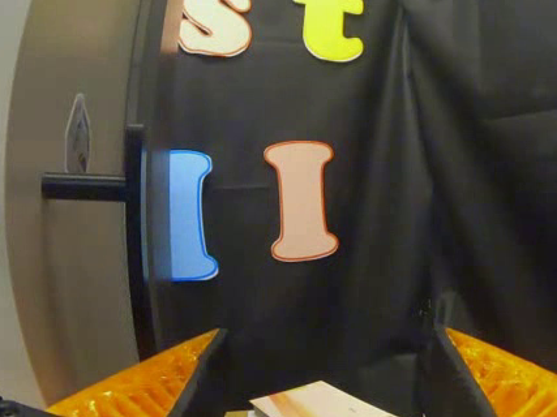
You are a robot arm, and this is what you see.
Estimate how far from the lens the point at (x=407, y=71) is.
About 1.012 meters.

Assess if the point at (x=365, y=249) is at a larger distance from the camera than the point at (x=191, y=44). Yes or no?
Yes.

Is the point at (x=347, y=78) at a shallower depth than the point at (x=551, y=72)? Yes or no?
No.

